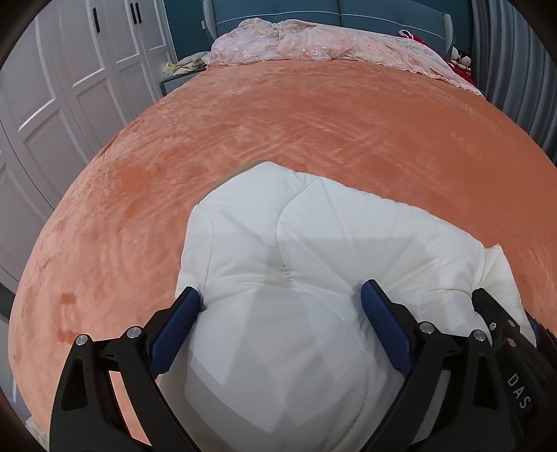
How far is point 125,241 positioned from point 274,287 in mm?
198

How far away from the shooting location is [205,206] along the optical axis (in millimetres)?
131

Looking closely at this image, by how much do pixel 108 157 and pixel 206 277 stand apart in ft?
1.482

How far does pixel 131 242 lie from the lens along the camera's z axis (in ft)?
0.642

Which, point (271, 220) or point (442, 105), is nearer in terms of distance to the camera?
point (271, 220)

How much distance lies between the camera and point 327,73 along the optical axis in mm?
588

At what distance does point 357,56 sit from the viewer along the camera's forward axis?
0.815 meters

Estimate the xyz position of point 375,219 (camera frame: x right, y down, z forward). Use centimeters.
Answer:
(5.9, -0.4, 12.2)

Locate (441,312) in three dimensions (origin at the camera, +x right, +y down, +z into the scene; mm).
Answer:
(90, 48, 86)

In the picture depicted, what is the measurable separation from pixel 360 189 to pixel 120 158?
0.437 meters

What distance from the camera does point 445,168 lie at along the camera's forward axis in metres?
0.227

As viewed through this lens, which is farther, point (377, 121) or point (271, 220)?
point (377, 121)

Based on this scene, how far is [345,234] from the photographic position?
0.118m

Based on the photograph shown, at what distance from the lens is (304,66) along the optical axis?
70.3 centimetres

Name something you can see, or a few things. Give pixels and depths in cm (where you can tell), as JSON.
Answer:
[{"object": "blue headboard", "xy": [313, 13]}, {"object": "pink lace cover", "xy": [313, 45]}, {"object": "grey curtain", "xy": [522, 70]}, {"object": "orange bedspread", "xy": [278, 115], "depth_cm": 35.5}, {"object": "cream quilted padded jacket", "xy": [313, 250], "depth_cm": 11.2}]

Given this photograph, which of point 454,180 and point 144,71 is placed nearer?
point 454,180

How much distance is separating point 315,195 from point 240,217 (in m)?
0.047

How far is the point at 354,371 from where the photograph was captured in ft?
0.248
